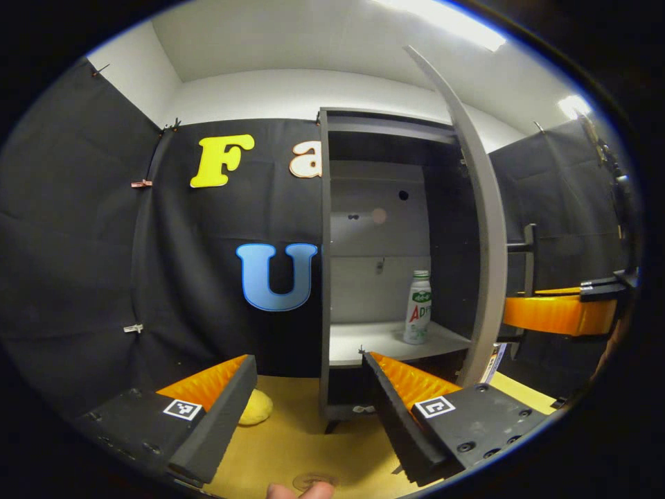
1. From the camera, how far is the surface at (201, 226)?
I'd say 31.8 inches.
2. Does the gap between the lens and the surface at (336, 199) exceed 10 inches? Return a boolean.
true
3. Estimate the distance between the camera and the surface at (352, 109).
Maybe 18.2 inches.
